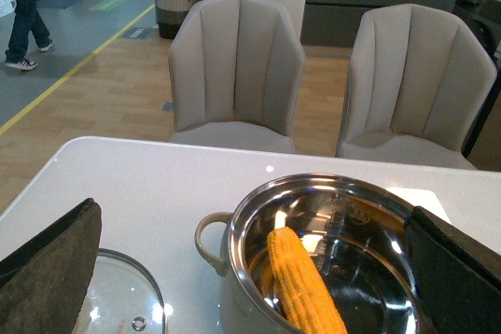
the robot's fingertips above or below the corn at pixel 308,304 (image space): Above
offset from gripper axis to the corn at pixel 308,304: Right: 8.1 centimeters and down: 25.5 centimeters
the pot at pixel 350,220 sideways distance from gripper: Right: 15.8 centimeters
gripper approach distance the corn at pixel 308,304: 15.6 centimeters
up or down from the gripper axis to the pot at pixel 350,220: Down
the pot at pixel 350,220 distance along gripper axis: 27.3 centimeters
